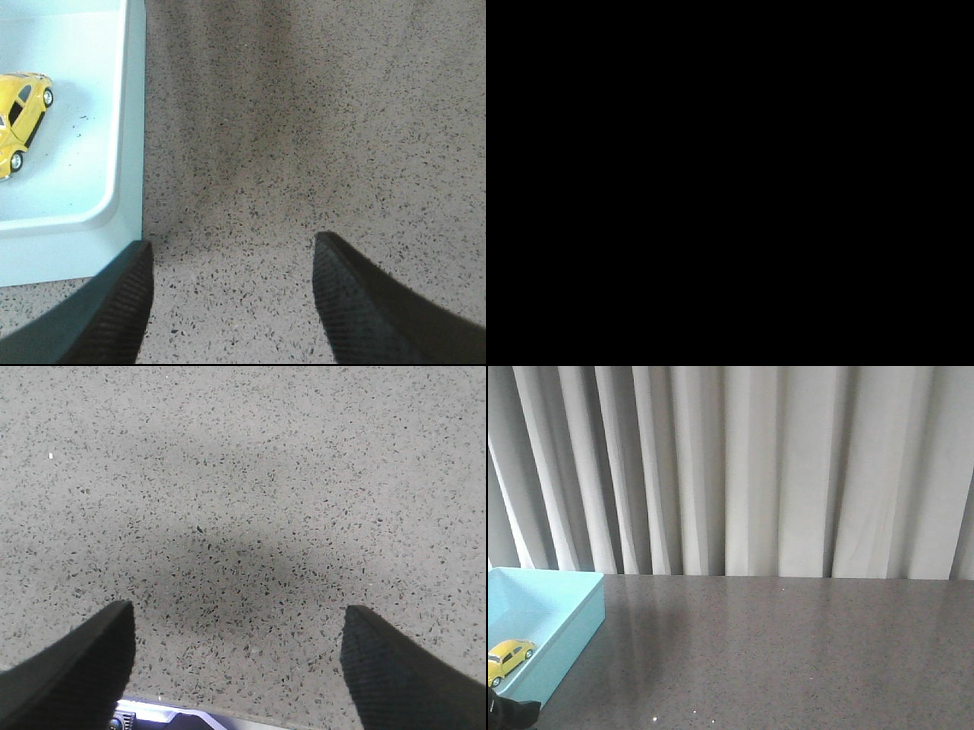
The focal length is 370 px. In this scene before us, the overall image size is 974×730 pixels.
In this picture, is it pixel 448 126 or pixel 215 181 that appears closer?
pixel 215 181

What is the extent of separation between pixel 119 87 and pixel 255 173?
13.1 cm

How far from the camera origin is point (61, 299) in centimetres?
24.5

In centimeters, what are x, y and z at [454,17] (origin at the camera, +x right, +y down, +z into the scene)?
(23.1, -16.3, 41.1)

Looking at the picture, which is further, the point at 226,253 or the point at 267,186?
the point at 267,186

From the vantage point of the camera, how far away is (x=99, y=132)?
1.057ft

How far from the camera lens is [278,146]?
0.32m

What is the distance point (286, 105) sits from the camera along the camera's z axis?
1.120ft

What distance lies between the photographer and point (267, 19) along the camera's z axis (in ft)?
1.34

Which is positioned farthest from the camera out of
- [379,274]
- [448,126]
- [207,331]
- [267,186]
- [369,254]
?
[448,126]

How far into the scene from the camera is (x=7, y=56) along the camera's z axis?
1.230 feet

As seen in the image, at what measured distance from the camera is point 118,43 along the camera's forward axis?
0.23 m

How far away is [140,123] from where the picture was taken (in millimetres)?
302

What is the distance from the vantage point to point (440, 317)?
0.235 ft

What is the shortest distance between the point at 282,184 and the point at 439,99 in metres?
0.17

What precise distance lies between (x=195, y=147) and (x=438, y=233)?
7.77 inches

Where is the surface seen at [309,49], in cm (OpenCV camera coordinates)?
(6.8, -11.9, 38.3)

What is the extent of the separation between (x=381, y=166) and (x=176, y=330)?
0.20 metres

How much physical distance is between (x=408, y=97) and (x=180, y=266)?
25.4cm

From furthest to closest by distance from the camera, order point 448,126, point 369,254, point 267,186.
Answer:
point 448,126 > point 267,186 > point 369,254

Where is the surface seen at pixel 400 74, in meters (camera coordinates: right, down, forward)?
(0.153, -0.088, 0.363)

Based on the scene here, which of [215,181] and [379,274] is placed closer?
[379,274]

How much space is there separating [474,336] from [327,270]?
0.04 m
